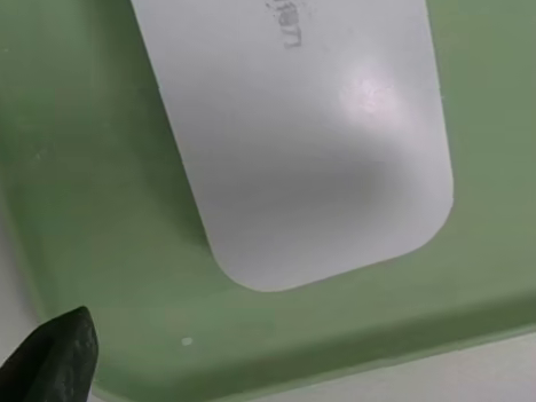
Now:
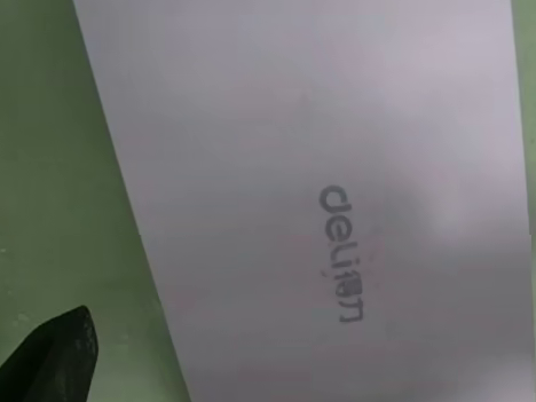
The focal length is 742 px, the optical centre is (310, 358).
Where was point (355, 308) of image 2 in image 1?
[295, 35]
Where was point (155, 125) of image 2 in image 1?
out of view
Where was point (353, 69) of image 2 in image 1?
out of view
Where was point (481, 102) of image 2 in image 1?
out of view
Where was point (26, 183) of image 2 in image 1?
out of view
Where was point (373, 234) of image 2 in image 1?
out of view
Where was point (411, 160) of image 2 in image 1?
out of view
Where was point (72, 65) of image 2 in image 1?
out of view
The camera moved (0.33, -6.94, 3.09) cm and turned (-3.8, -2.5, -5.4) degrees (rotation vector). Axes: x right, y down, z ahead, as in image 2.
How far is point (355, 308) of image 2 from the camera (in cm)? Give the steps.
Match in image 1: (295, 35)
Lens distortion: small
Corrected for the turn = (295, 35) rotated by (3.8, 2.5, 5.4) degrees = (361, -24)
Disparity in y = -24 − 308 = -332 px
Pixels from centre = -24 − 358 = -382 px
Depth = (focal length × move down − pixels from centre × move ahead) ÷ disparity = (742 × (-6.94) − (-382) × 3.09) ÷ (-332) = (-5149.48 − (-1180.38)) ÷ (-332) = -3969.1 ÷ (-332) = 12.0 cm
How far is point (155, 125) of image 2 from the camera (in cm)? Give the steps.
Match in image 1: out of view, so can't triangulate
Depth ≈ 10.7 cm
